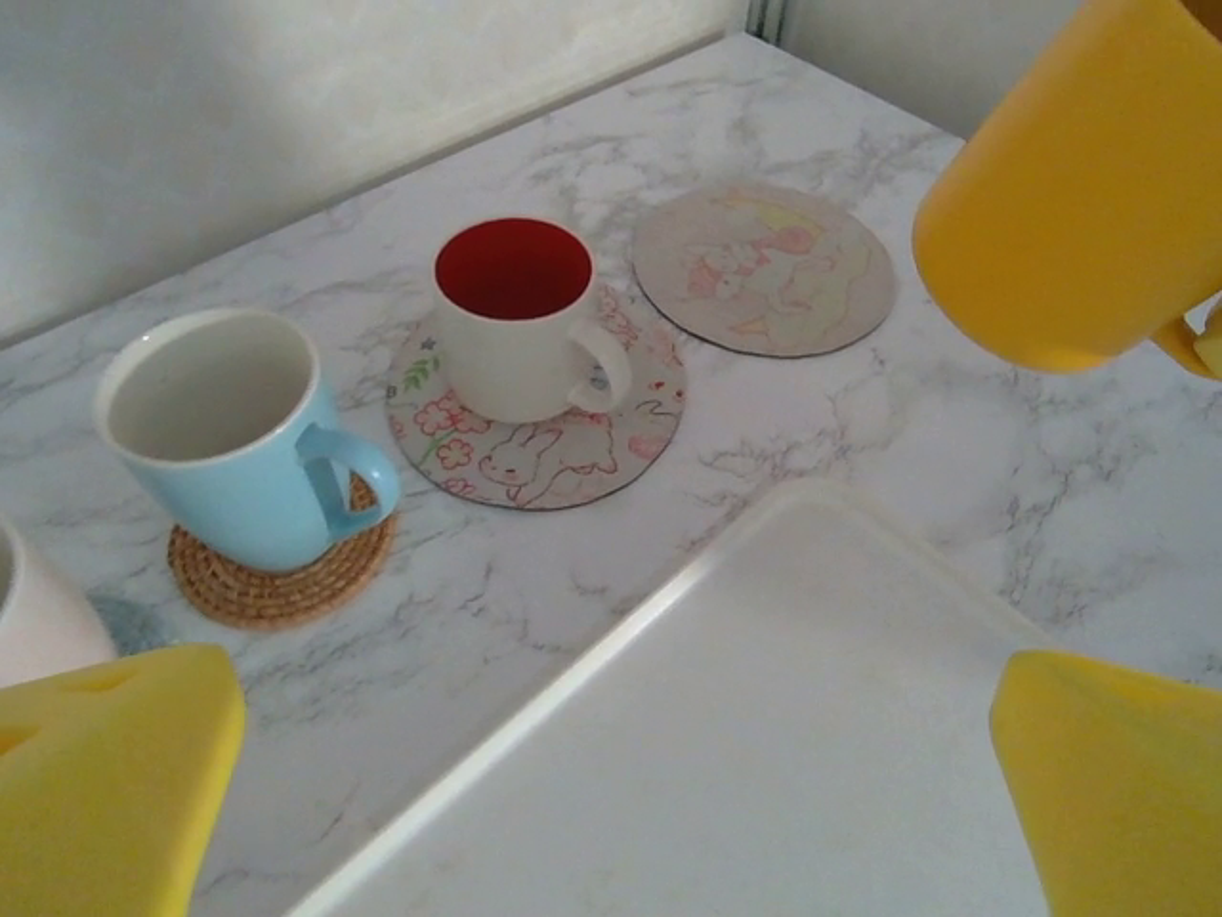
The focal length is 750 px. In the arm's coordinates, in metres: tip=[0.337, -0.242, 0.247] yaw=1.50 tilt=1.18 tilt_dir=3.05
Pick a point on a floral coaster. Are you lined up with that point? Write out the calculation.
Floral coaster: pixel (554, 449)
Spot straight below the gripper: (589, 916)
Offset right in the image ~ -0.026 m
Offset up in the image ~ 0.219 m
Image right, in the arm's axes = (cos(yaw), sin(yaw)) = (cos(1.50), sin(1.50)) = (0.071, 0.997)
Image up, in the arm's axes = (-sin(yaw), cos(yaw)) = (-0.997, 0.071)
Move = offset right * image right + offset up * image up = -0.026 * (0.071, 0.997) + 0.219 * (-0.997, 0.071) = (-0.220, -0.010) m
Target = tip + move = (0.337, -0.242) + (-0.220, -0.010) = (0.117, -0.252) m
Distance to move = sqrt((-0.220)**2 + (-0.010)**2) = 0.220 m
Lined up (within 0.02 m)? 0.220 >= 0.02, so no
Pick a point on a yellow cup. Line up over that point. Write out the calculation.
Yellow cup: pixel (1077, 182)
Spot straight below the gripper: (589, 916)
Offset right in the image ~ 0.117 m
Offset up in the image ~ 0.137 m
Image right, in the arm's axes = (cos(yaw), sin(yaw)) = (cos(1.50), sin(1.50)) = (0.071, 0.997)
Image up, in the arm's axes = (-sin(yaw), cos(yaw)) = (-0.997, 0.071)
Move = offset right * image right + offset up * image up = 0.117 * (0.071, 0.997) + 0.137 * (-0.997, 0.071) = (-0.128, 0.126) m
Target = tip + move = (0.337, -0.242) + (-0.128, 0.126) = (0.209, -0.116) m
Distance to move = sqrt((-0.128)**2 + 0.126**2) = 0.180 m
Already lined up (within 0.02 m)? 0.180 >= 0.02, so no
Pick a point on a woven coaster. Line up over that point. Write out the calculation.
Woven coaster: pixel (277, 577)
Spot straight below the gripper: (589, 916)
Offset right in the image ~ -0.152 m
Offset up in the image ~ 0.135 m
Image right, in the arm's axes = (cos(yaw), sin(yaw)) = (cos(1.50), sin(1.50)) = (0.071, 0.997)
Image up, in the arm's axes = (-sin(yaw), cos(yaw)) = (-0.997, 0.071)
Move = offset right * image right + offset up * image up = -0.152 * (0.071, 0.997) + 0.135 * (-0.997, 0.071) = (-0.145, -0.142) m
Target = tip + move = (0.337, -0.242) + (-0.145, -0.142) = (0.192, -0.384) m
Distance to move = sqrt((-0.145)**2 + (-0.142)**2) = 0.203 m
Already lined up (within 0.02 m)? 0.203 >= 0.02, so no
